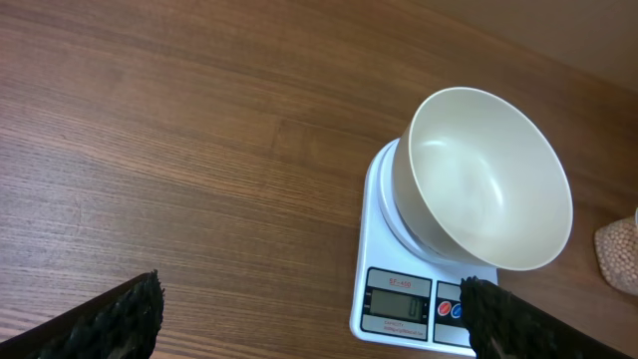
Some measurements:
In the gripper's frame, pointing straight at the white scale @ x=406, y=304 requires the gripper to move down.
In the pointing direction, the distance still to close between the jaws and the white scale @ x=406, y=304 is 14 centimetres.
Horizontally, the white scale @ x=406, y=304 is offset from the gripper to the right.
